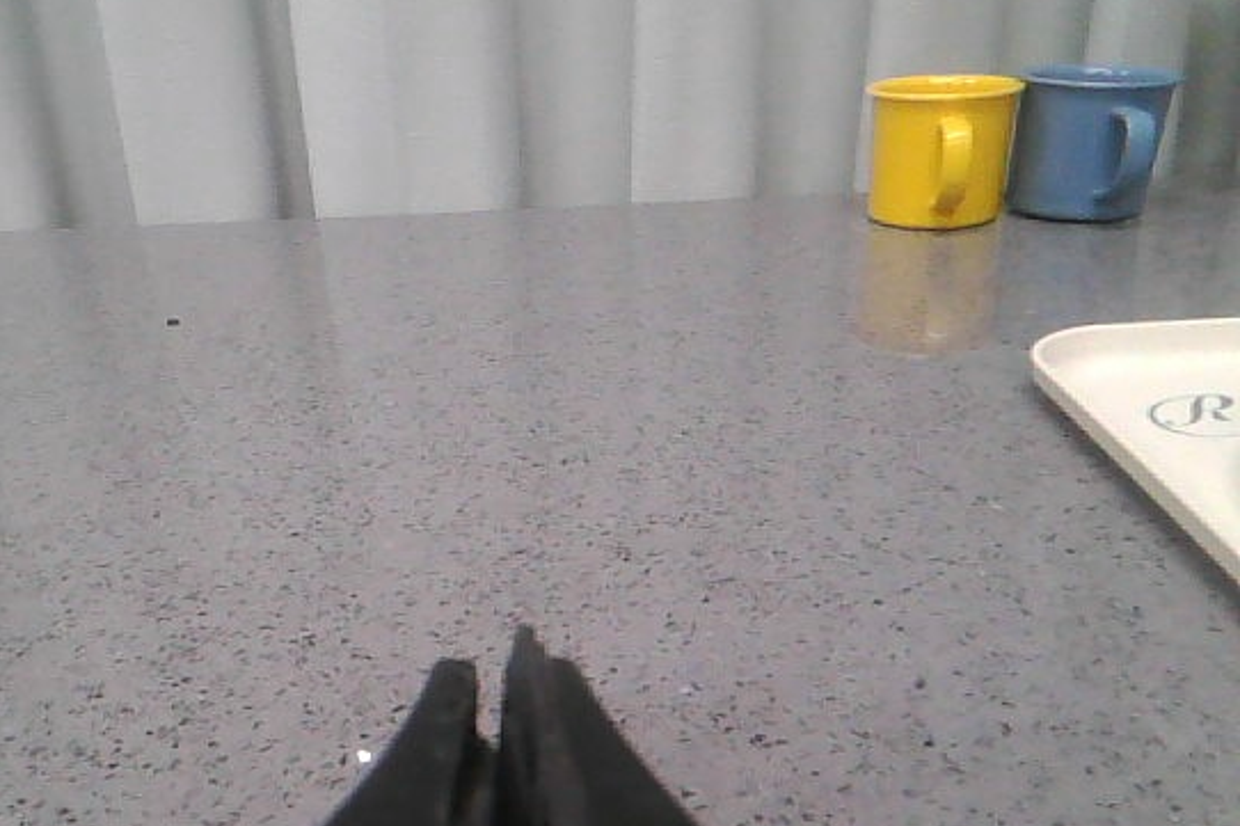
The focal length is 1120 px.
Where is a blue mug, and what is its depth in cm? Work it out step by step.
Pixel: (1090, 122)
Opposite edges: (1017, 130), (1155, 151)
Span in the image = √((1155 - 1017)² + (151 - 130)²) = 140 px
Physical span ≈ 6.7 cm
Distance = focal length · physical span / span in the image = 1120 · 6.7 / 140 = 53.6 cm
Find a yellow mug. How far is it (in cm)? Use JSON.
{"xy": [943, 126], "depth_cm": 56.0}
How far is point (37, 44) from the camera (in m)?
0.690
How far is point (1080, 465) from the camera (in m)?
0.335
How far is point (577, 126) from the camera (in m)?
0.694
